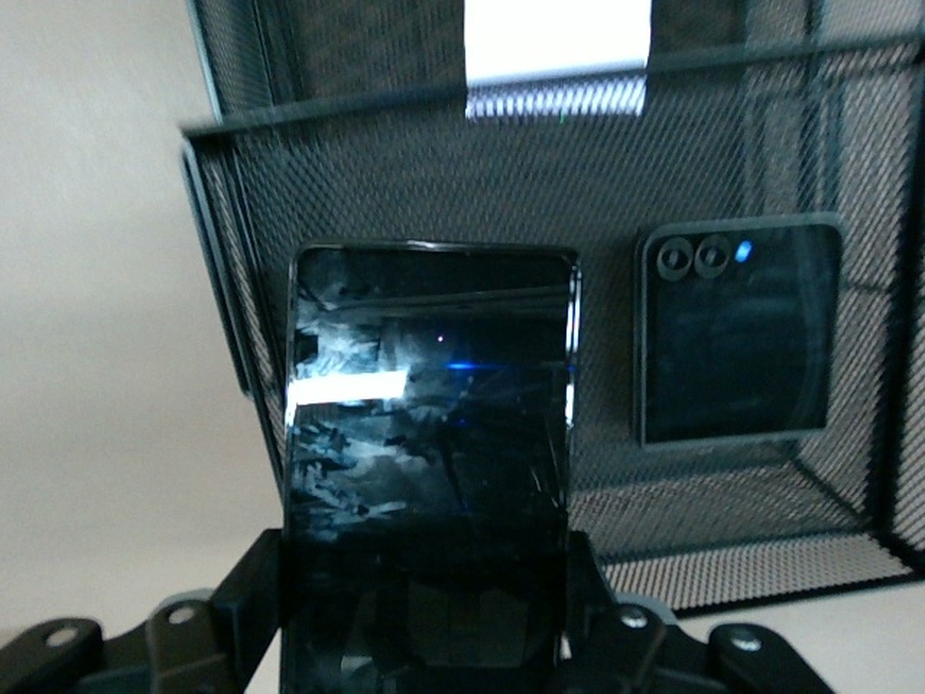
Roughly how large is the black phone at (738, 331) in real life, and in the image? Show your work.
Real span ≈ 8.1 cm
Edge pixels: (738, 220), (738, 440)
Apparent span = 440 - 220 = 220 px
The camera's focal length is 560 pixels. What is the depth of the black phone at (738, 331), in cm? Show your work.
Depth = focal length × real span / apparent span = 560 × 8.1 / 220 = 20.6 cm
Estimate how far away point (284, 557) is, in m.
0.142
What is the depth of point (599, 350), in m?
0.222
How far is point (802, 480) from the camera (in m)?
0.283
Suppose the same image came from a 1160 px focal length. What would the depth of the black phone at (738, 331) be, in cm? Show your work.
Depth = focal length × real span / apparent span = 1160 × 8.1 / 220 = 42.7 cm
